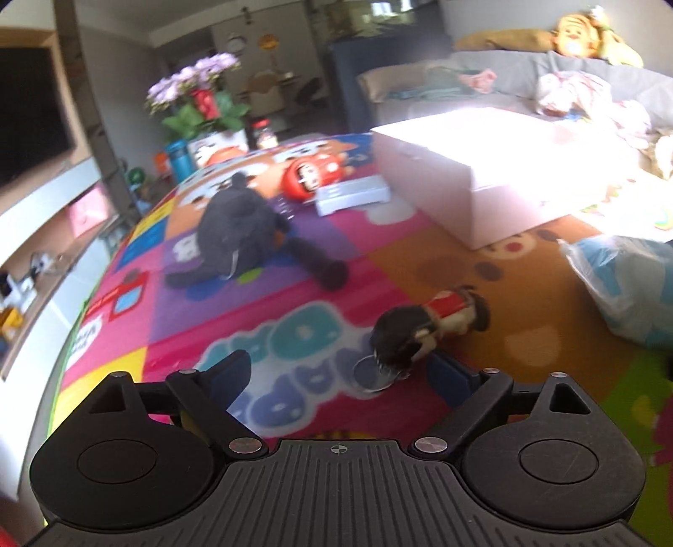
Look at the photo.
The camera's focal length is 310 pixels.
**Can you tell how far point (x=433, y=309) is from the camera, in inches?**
5.9

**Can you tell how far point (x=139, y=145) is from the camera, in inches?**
104.6

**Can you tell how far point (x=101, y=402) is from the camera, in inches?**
2.6

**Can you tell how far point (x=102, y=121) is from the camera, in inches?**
74.6

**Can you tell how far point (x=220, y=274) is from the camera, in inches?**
10.1

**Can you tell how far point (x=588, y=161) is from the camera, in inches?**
8.2

